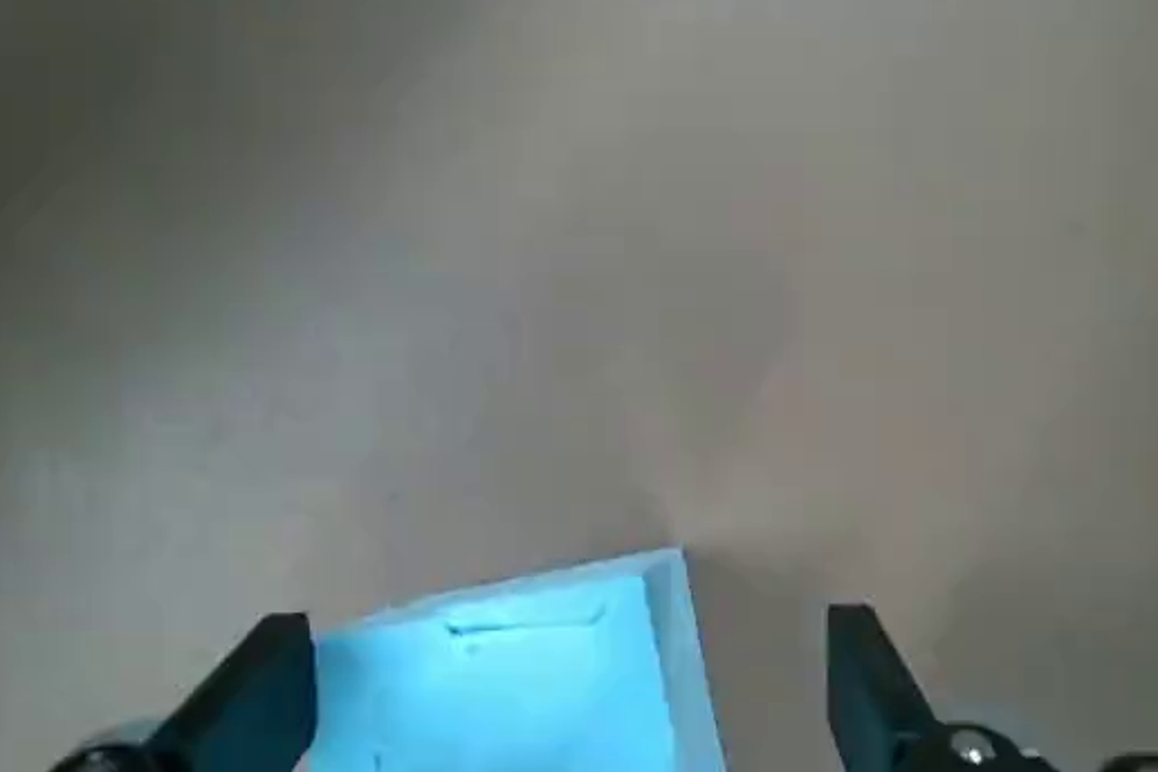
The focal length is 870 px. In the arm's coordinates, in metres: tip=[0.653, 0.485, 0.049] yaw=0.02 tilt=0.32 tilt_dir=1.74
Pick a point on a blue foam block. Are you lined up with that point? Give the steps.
Blue foam block: at (530, 710)
Spot straight below the gripper: (579, 615)
Offset right in the picture ≈ -0.007 m
Offset up in the picture ≈ -0.014 m
Picture right, in the arm's axes = (cos(yaw), sin(yaw)) = (cos(0.02), sin(0.02)) = (1.000, 0.020)
Picture up, in the arm's axes = (-sin(yaw), cos(yaw)) = (-0.020, 1.000)
Move = offset right × picture right + offset up × picture up = -0.007 × (1.000, 0.020) + (-0.014) × (-0.020, 1.000) = (-0.007, -0.014) m
New position = tip + move = (0.653, 0.485) + (-0.007, -0.014) = (0.646, 0.471) m
Distance to move = √((-0.007)² + (-0.014)²) = 0.016 m
Lined up (within 0.02 m)? 0.016 < 0.02, so yes
